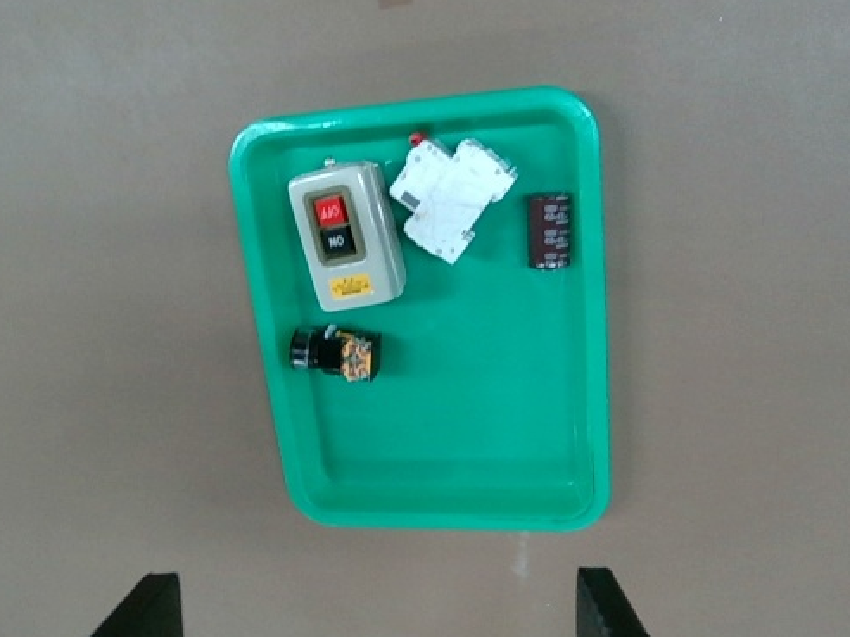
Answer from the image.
Sideways distance, fingertips to the grey switch box at [348, 237]?
[a] left: 4.3 centimetres
[b] right: 4.3 centimetres
a
left/right distance from the fingertips to the white breaker at [451, 197]
[a] right: 2.8 centimetres
[b] left: 2.8 centimetres
a
How far does the green tray at [437, 461] sit from the gripper fingertips?
[a] 81.9 centimetres
[b] 19.5 centimetres
[c] 40.0 centimetres
[d] 9.5 centimetres
c
Distance from the jaw tips to the grey switch box at [348, 237] along the approach axis?
[a] 30.6 centimetres
[b] 17.8 centimetres
[c] 10.4 centimetres
a
Along the viewing direction, how far away is the white breaker at [451, 197]?
[a] 22.6 centimetres
[b] 45.4 centimetres
[c] 32.1 centimetres
b
